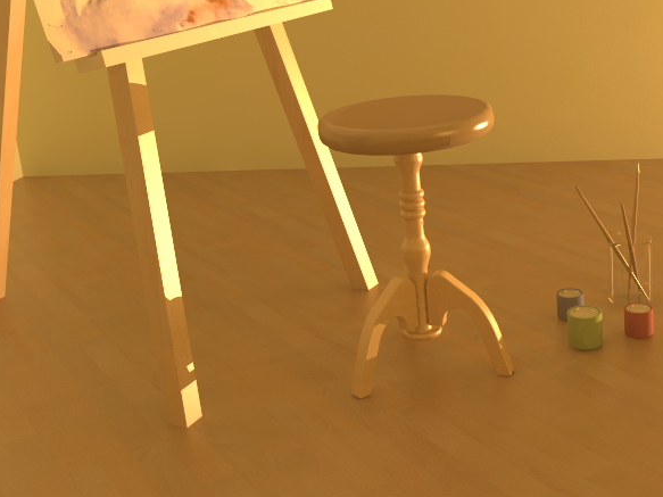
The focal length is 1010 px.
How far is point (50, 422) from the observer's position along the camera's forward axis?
82.1 inches

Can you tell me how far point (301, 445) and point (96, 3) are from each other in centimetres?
89

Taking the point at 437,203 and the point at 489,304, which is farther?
the point at 437,203

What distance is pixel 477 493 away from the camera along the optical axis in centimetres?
168

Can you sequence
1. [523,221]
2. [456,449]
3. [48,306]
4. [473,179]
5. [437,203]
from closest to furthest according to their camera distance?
[456,449] → [48,306] → [523,221] → [437,203] → [473,179]

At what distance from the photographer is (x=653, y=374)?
2.00 meters

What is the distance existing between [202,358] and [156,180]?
498 mm

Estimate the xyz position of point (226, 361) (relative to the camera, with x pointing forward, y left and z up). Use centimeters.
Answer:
(228, 23, -25)

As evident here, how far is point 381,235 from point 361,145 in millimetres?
1172

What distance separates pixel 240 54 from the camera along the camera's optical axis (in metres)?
3.79

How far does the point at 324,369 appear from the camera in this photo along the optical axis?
218cm

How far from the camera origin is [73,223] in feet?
11.4

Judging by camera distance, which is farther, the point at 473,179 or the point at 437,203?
the point at 473,179

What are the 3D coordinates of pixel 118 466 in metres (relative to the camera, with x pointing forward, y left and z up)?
(1.89, 0.39, -0.40)

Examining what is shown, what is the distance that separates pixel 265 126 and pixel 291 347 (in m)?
1.71

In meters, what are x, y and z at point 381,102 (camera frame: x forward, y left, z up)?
(2.10, -0.10, 0.31)

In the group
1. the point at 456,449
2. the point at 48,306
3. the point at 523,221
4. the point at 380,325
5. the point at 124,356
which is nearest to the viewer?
the point at 456,449

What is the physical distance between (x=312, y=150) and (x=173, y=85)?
160cm

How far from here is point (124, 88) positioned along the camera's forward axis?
195 centimetres

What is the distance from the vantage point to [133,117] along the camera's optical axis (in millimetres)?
1949

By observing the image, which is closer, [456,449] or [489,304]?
[456,449]

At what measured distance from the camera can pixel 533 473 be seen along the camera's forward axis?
67.5 inches

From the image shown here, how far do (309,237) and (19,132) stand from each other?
1.70m
